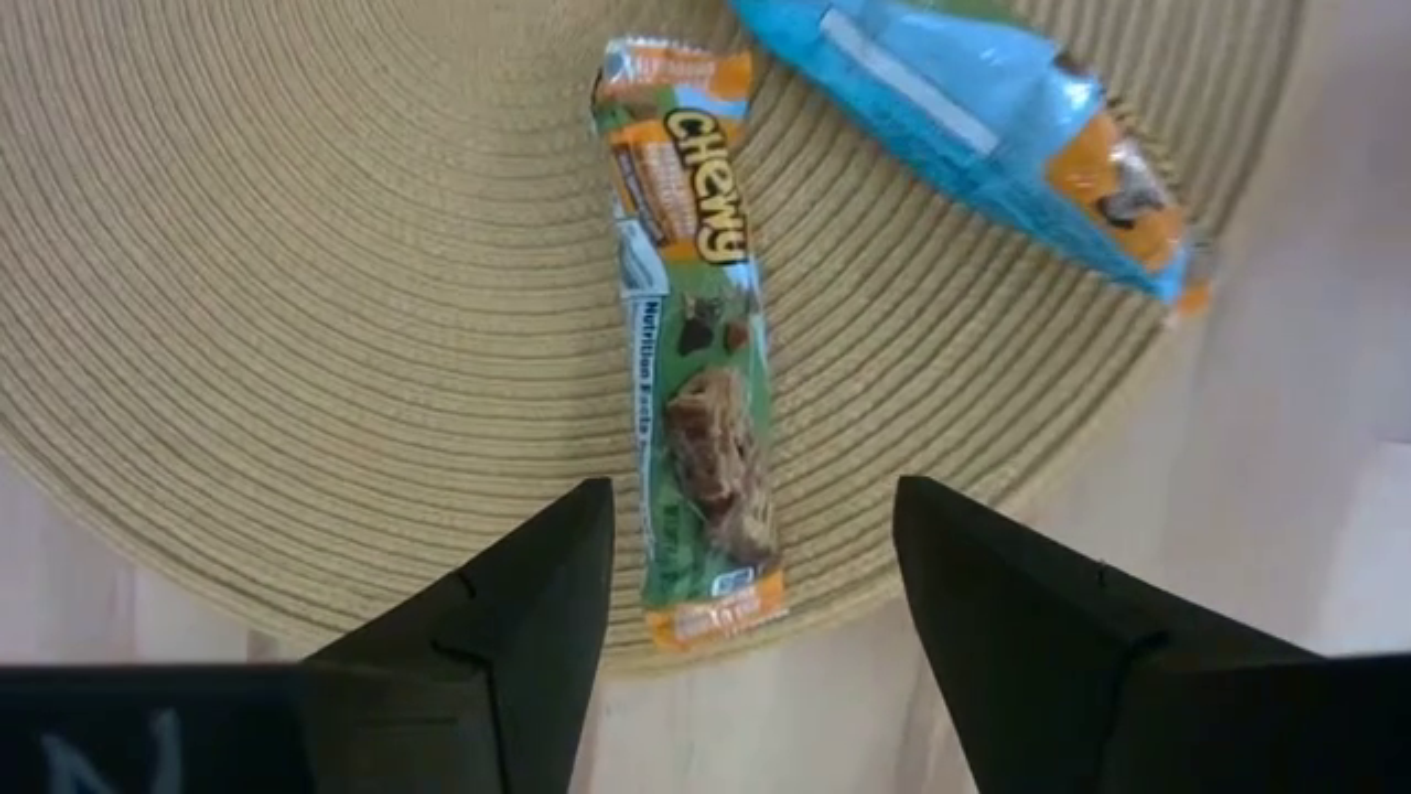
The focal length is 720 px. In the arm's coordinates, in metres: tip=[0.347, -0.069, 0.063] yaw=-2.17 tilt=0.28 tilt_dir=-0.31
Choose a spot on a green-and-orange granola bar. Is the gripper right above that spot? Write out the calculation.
Green-and-orange granola bar: pixel (695, 365)
Spot straight below the gripper: (767, 453)
Offset right in the picture: about -0.016 m
Offset up in the picture: about 0.020 m
Picture right, in the arm's axes = (cos(yaw), sin(yaw)) = (cos(-2.17), sin(-2.17)) = (-0.564, -0.826)
Picture up, in the arm's axes = (-sin(yaw), cos(yaw)) = (0.826, -0.564)
Move = offset right * picture right + offset up * picture up = -0.016 * (-0.564, -0.826) + 0.020 * (0.826, -0.564) = (0.026, 0.002) m
Target = tip + move = (0.347, -0.069) + (0.026, 0.002) = (0.373, -0.067) m
Distance to move = sqrt(0.026^2 + 0.002^2) = 0.026 m
Lined up (within 0.02 m)? 0.026 >= 0.02, so no
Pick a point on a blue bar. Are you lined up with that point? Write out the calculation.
Blue bar: pixel (971, 133)
Spot straight below the gripper: (767, 453)
Offset right in the picture: about 0.040 m
Offset up in the picture: about 0.066 m
Picture right, in the arm's axes = (cos(yaw), sin(yaw)) = (cos(-2.17), sin(-2.17)) = (-0.564, -0.826)
Picture up, in the arm's axes = (-sin(yaw), cos(yaw)) = (0.826, -0.564)
Move = offset right * picture right + offset up * picture up = 0.040 * (-0.564, -0.826) + 0.066 * (0.826, -0.564) = (0.032, -0.070) m
Target = tip + move = (0.347, -0.069) + (0.032, -0.070) = (0.379, -0.139) m
Distance to move = sqrt(0.032^2 + (-0.070)^2) = 0.077 m
Lined up (within 0.02 m)? 0.077 >= 0.02, so no
